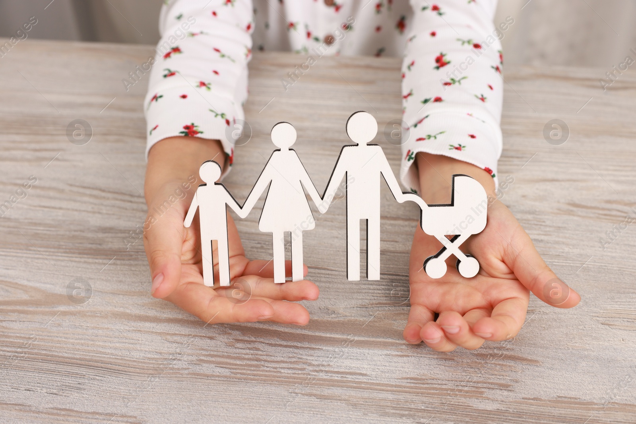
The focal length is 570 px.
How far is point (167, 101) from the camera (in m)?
0.509
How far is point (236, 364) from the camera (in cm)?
36.5
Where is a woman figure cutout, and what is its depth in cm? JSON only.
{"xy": [285, 201], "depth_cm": 37.8}
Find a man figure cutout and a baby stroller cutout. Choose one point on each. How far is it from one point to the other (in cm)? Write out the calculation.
Man figure cutout: at (363, 191), depth ≈ 37.4 cm
Baby stroller cutout: at (455, 225), depth ≈ 38.3 cm
Offset in the image plane ≈ 6.6 cm
Depth offset = 38.3 − 37.4 = 0.9 cm
Total distance = √(offset in the image plane² + depth offset²) = √(6.6² + 0.9²) = 6.7 cm
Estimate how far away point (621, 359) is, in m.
0.368
